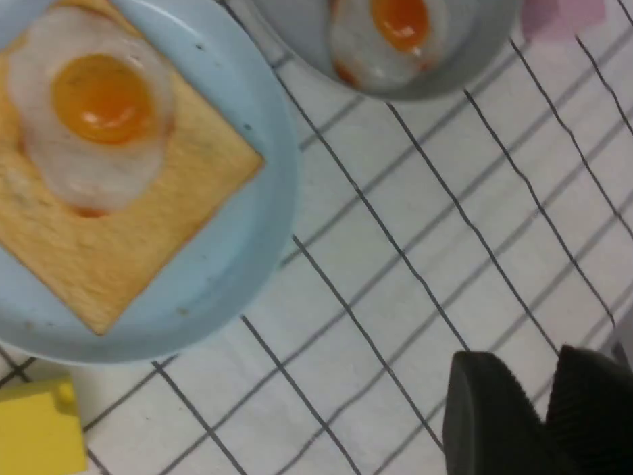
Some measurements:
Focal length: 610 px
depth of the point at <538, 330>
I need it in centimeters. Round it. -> 39cm
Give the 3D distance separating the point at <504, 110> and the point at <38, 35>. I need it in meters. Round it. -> 0.27m
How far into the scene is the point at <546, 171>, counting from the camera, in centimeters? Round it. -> 40cm
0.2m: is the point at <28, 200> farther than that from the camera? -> yes
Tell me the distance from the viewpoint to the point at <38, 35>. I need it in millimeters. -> 279mm
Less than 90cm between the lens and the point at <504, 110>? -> yes
